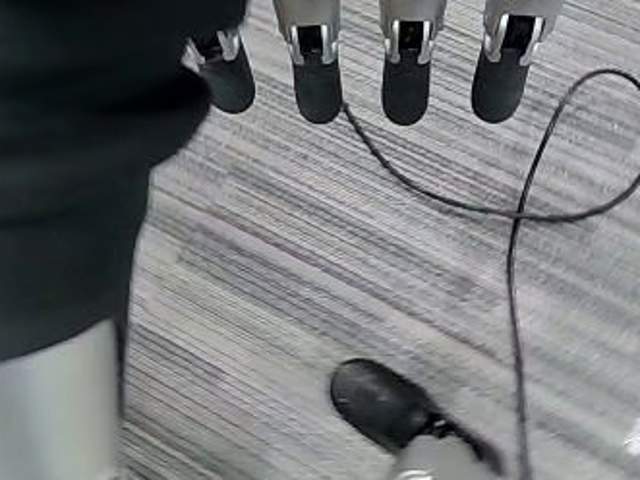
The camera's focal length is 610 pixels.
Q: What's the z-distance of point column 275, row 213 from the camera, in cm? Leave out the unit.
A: 64.6
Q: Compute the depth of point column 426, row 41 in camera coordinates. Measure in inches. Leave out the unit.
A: 6.4
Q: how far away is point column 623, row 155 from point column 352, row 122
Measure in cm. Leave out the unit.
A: 27.6
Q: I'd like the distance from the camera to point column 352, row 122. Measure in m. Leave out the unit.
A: 0.648
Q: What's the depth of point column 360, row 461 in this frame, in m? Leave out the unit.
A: 0.582
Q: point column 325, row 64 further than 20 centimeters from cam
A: no
